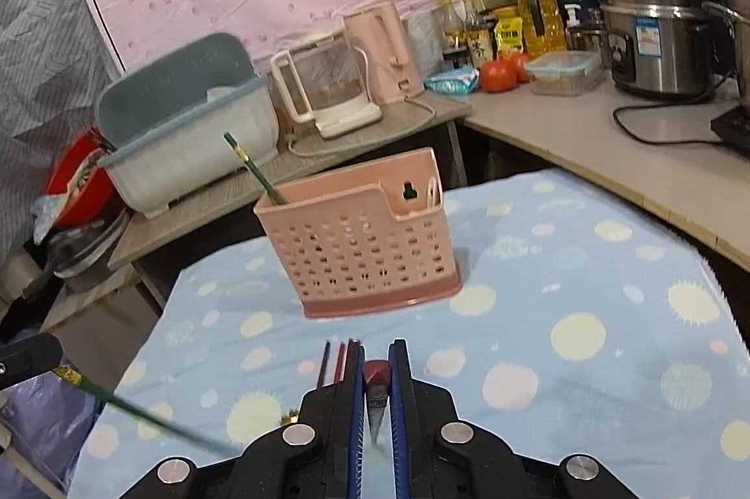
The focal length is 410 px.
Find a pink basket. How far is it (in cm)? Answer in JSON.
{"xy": [358, 249], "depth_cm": 40.6}
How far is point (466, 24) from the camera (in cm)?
102.8
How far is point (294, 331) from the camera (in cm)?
45.7
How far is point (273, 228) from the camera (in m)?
0.41
